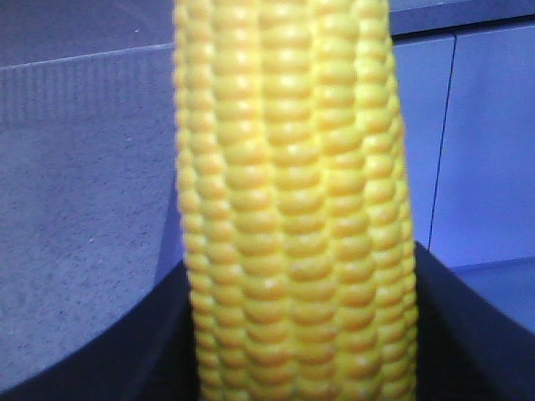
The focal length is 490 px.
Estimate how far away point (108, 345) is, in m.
0.077
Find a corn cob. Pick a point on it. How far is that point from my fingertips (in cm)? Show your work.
Where the fingertips would meet: at (301, 280), depth: about 12.0 cm
Corn cob: at (293, 194), depth: about 8.7 cm
Forward = object depth - fingertip depth = 8.7 - 12.0 = -3.3 cm
Right of the fingertips: about -0.1 cm
Down from the fingertips: about -2.4 cm
Total distance = sqrt(forward^2 + right^2 + down^2) = sqrt((-3.3)^2 + (-0.1)^2 + (-2.4)^2) = 4.1 cm
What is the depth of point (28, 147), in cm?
57.2
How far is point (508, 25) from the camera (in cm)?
75.6
